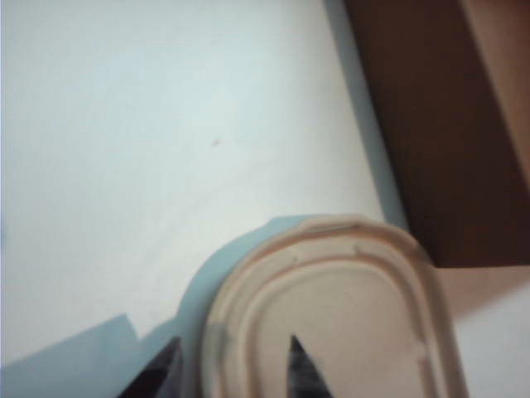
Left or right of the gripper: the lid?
Right
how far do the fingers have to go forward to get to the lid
About 0.068 m
